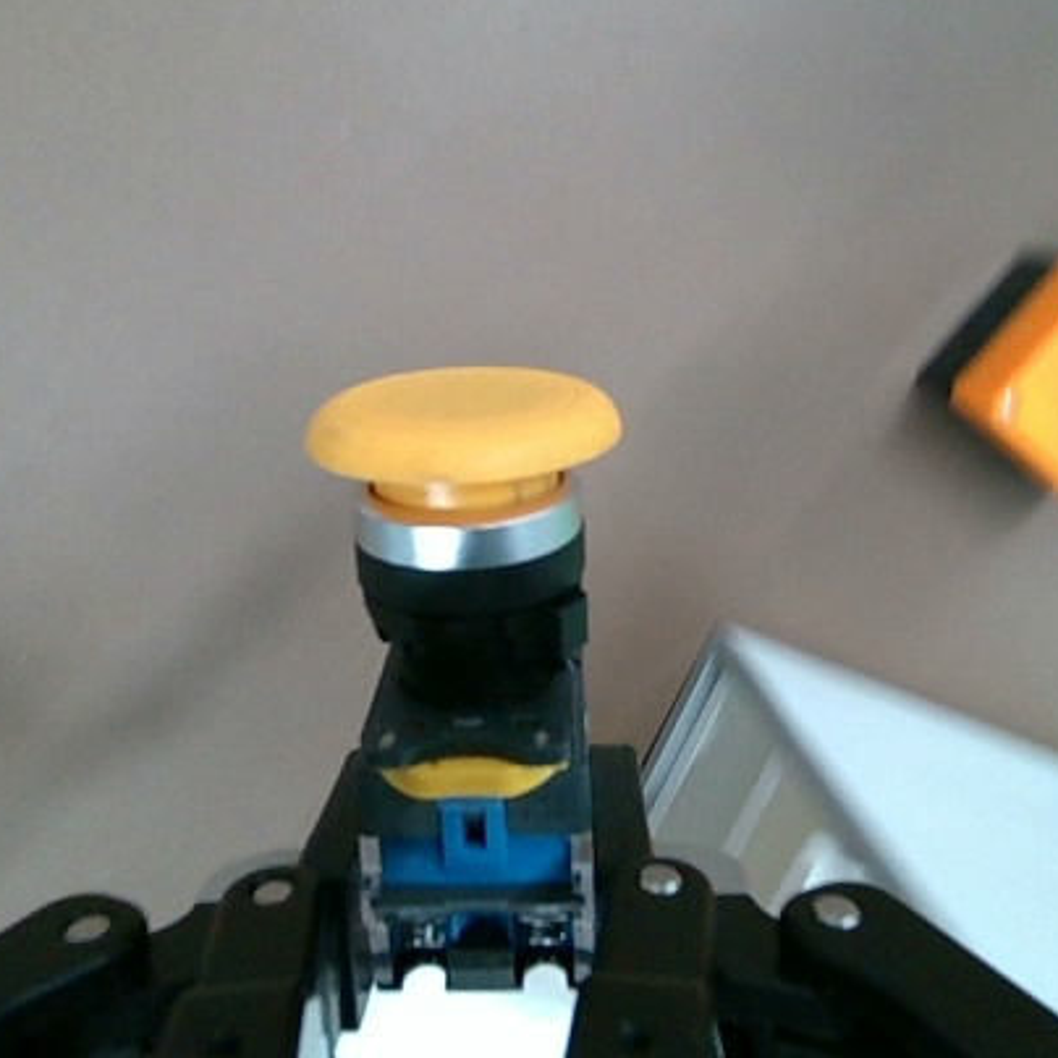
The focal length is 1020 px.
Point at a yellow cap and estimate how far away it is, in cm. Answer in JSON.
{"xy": [449, 441], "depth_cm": 12.7}
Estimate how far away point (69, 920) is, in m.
0.11
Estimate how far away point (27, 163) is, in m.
0.38
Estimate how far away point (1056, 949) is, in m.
0.29
